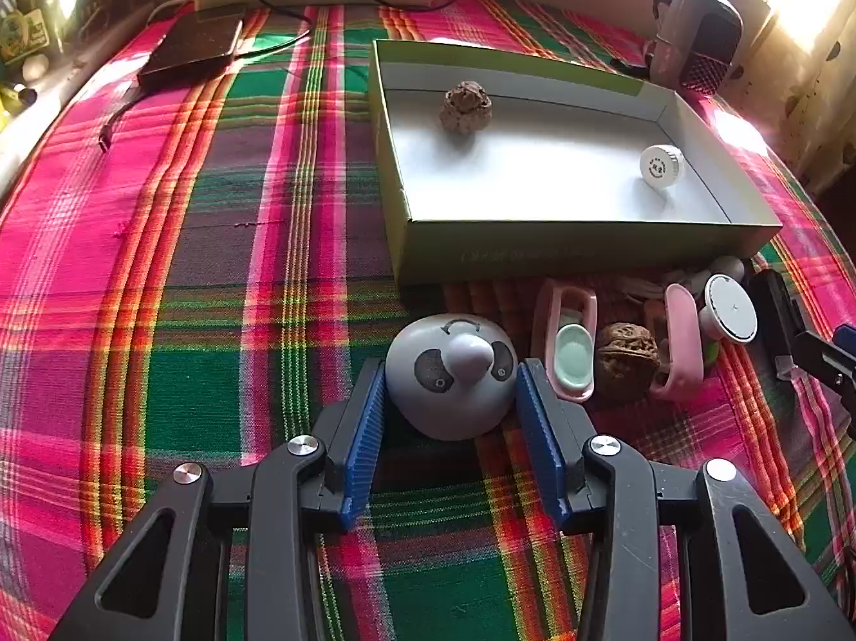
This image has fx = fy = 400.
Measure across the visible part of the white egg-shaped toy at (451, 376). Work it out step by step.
Real size: about 3.9 cm
Edge pixels: (451, 314), (451, 440)
Size in pixels = 440 - 314 = 126 px
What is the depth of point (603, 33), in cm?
45.5
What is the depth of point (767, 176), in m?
0.318
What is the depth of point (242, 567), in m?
0.080
